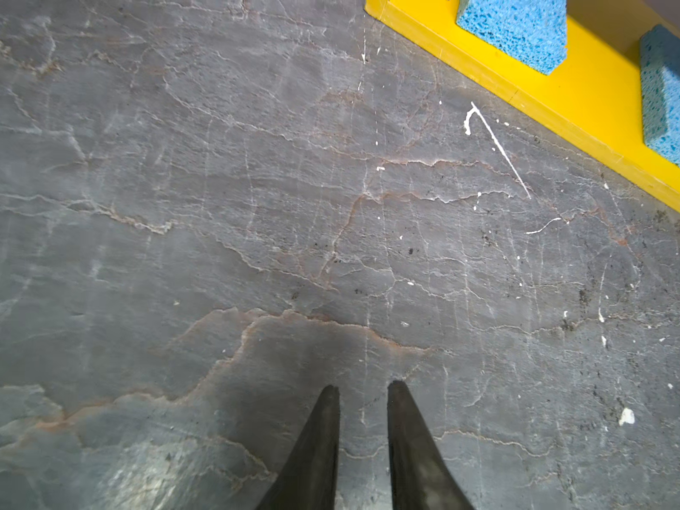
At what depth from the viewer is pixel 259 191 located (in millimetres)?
135

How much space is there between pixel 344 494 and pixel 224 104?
0.548 ft

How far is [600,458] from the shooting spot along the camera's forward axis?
0.141 meters

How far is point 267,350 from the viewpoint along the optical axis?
0.397 ft

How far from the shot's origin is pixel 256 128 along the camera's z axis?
0.141 metres

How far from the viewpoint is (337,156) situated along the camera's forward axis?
14.7 cm

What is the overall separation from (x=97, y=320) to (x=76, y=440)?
0.036m

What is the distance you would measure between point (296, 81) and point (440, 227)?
107mm

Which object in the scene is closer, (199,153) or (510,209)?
(199,153)

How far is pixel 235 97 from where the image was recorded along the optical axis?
5.62 inches

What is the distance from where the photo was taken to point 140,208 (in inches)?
4.85

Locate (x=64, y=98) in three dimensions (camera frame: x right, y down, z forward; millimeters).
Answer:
(-113, -61, 126)

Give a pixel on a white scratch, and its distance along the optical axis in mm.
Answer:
[501,149], 174 mm

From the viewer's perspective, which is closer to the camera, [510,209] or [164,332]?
[164,332]

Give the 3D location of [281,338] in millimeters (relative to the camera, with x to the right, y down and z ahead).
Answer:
(-24, 32, 123)

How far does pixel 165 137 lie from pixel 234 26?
0.070m

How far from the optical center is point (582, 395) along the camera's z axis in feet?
0.482

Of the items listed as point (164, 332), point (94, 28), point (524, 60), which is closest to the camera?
point (164, 332)
